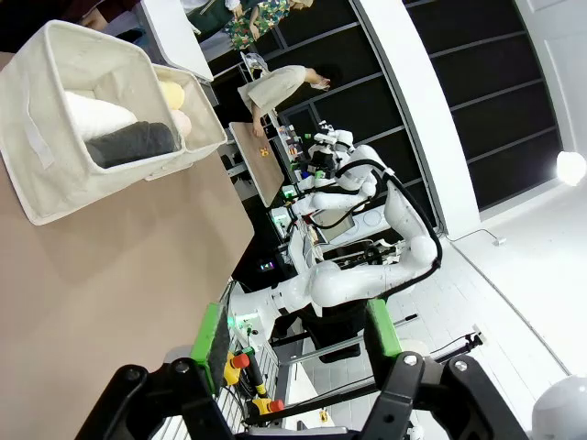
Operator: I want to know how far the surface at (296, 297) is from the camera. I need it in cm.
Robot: Maybe 106.1 cm.
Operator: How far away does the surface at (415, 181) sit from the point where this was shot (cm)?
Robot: I'd estimate 433.3 cm.
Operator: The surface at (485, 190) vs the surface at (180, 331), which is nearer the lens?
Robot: Going with the surface at (180, 331).
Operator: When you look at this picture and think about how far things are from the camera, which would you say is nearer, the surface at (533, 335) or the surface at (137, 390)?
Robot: The surface at (137, 390).
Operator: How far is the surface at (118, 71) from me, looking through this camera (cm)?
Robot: 50.8 cm or so.
